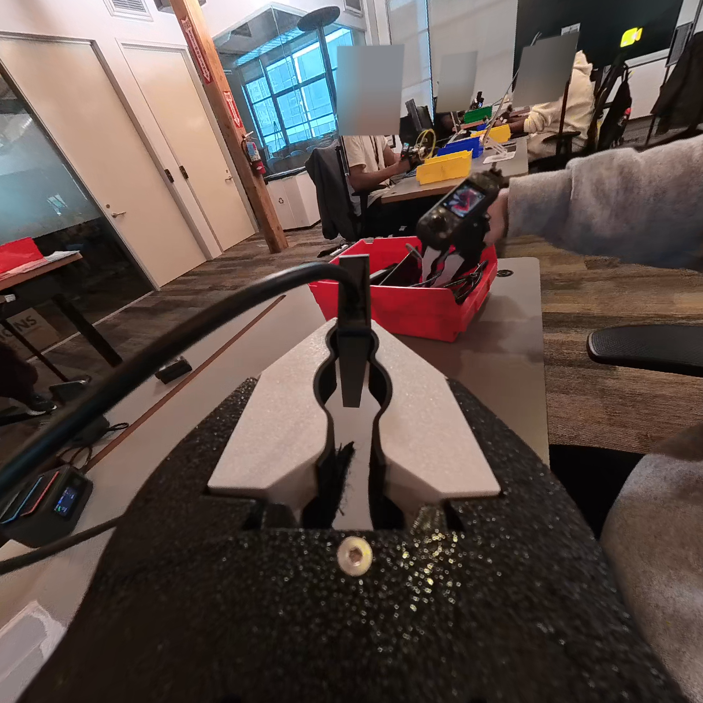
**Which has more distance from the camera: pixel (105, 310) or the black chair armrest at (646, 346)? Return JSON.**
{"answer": "pixel (105, 310)"}

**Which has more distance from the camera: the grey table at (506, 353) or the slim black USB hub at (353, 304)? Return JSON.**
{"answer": "grey table"}

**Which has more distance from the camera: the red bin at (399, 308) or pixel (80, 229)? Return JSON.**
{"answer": "pixel (80, 229)"}

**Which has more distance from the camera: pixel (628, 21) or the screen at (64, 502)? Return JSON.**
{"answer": "pixel (628, 21)"}

